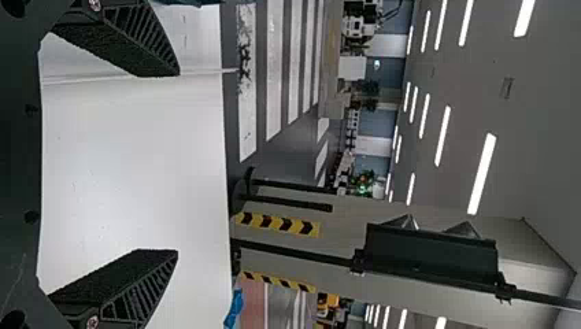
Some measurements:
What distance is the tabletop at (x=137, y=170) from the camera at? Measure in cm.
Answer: 47.3 cm
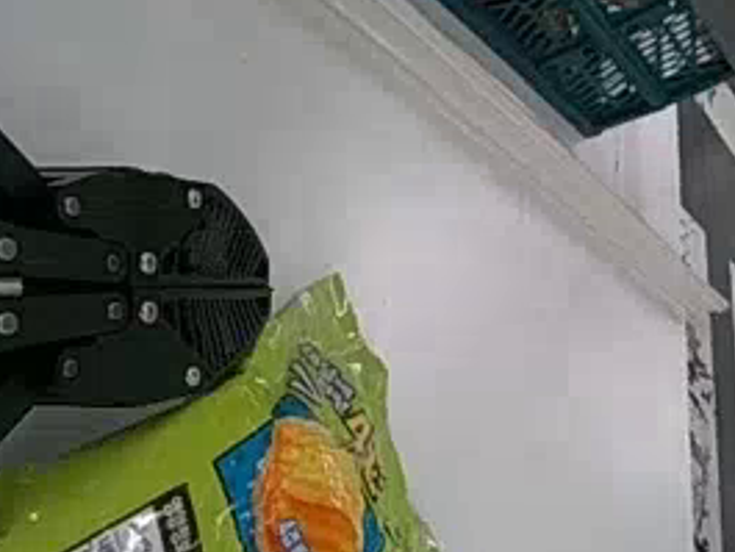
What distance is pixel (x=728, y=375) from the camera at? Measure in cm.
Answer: 264.6 cm
